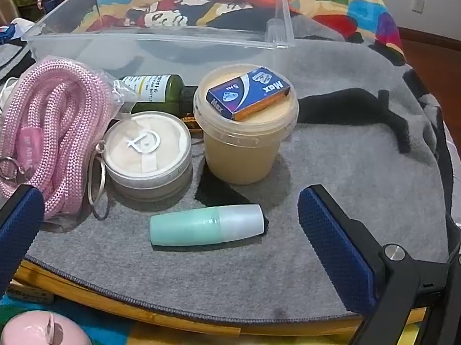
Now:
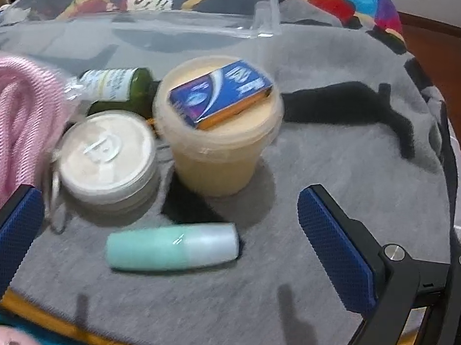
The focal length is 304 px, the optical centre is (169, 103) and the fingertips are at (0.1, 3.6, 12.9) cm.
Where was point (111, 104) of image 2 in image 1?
[150, 105]
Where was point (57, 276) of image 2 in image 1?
[101, 257]
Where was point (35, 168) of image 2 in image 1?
[82, 159]
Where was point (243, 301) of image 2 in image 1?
[269, 272]
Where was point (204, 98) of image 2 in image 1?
[237, 96]
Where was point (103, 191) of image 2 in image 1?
[145, 178]
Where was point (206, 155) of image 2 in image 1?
[239, 141]
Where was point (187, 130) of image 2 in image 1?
[224, 121]
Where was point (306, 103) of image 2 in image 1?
[315, 107]
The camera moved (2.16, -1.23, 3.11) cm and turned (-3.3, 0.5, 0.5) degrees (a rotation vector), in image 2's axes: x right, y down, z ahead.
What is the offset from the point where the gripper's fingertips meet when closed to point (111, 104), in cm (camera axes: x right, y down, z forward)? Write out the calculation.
Same point in image 1: (150, 105)
Lens distortion: small
Without the rotation = (150, 105) rotated by (3.3, -0.5, -0.5) degrees = (147, 88)
Disparity in x = 147 - 111 = 36 px
Pixels from centre = 147 - 169 = -22 px
Depth = (focal length · move right - pixels from centre · move ahead) / disparity = (304 · 2.16 - (-22) · 3.11) / 36 = (656.64 - (-68.42)) / 36 = 725.06 / 36 = 20.1 cm
Right of the camera = (x - centre x) · depth / focal length = (111 - 169) · 20.1 / 304 = -3.8 cm
Down from the camera = (y - centre y) · depth / focal length = (104 - 103) · 20.1 / 304 = 0.1 cm
From the fingertips = (right, down, depth) - fingertips = (-3.8, 0.1, 20.1) - (0.1, 3.6, 12.9) = (-3.9, -3.5, 7.2) cm
Between the fingers? no
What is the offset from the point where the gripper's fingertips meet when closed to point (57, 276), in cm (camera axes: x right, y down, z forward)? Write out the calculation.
Same point in image 1: (101, 257)
Lens distortion: too large to triangulate
Depth by eye ≈ 14.9 cm
Right of the camera ≈ -6.6 cm
Down from the camera ≈ 10.2 cm
From the fingertips = (right, down, depth) - fingertips = (-6.6, 10.2, 14.9) - (0.1, 3.6, 12.9) = (-6.7, 6.6, 2.0) cm
Between the fingers? no
